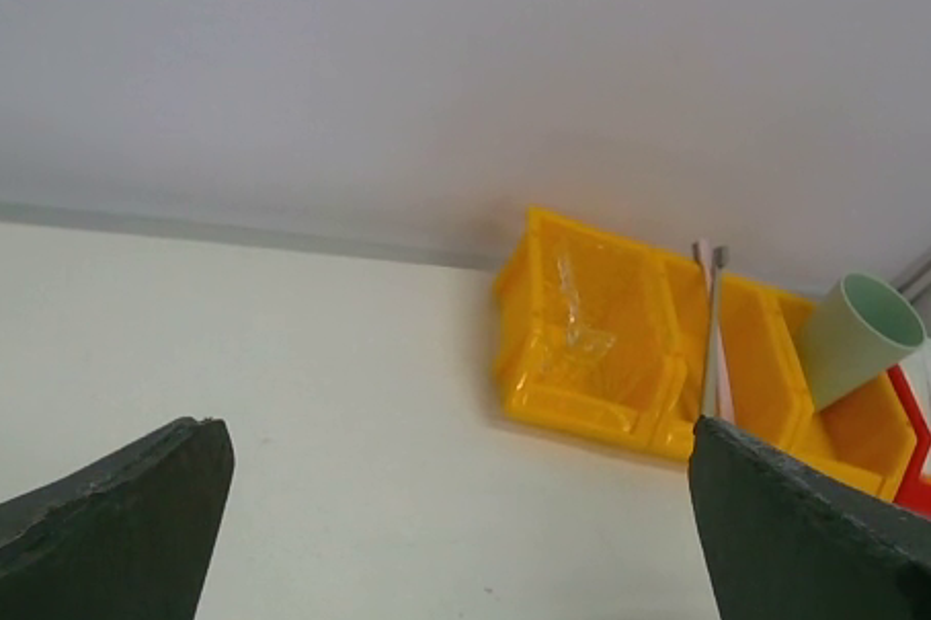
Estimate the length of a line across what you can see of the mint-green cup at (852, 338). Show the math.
Real size ≈ 7.6 cm
Edge pixels: (826, 297), (875, 374)
Size in pixels = √((875 − 826)² + (374 − 297)²) = 91 px
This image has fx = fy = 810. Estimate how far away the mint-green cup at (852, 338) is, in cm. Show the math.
Distance = focal length × real size / size in pixels = 810 × 7.6 / 91 = 67.6 cm
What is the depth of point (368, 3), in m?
0.529
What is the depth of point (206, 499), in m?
0.141
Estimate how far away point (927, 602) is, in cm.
7.3
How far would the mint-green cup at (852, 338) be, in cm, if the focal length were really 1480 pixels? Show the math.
Distance = focal length × real size / size in pixels = 1480 × 7.6 / 91 = 123.6 cm
